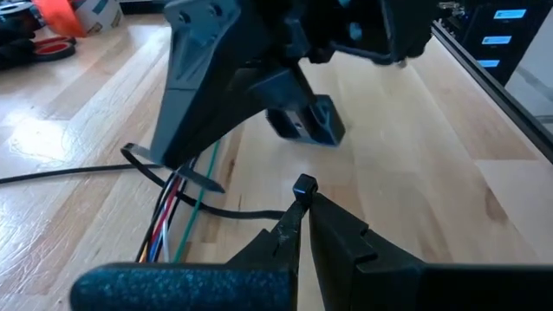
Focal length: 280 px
* **the spot at (512,202) observed depth:** 18 cm
* **true distance the spot at (387,52) to the spot at (512,202):** 14 cm
* **the spot at (303,285) vs the spot at (135,212) nearer camera:** the spot at (303,285)
* **the spot at (14,116) camera depth:** 28 cm
* **depth of the spot at (387,52):** 13 cm
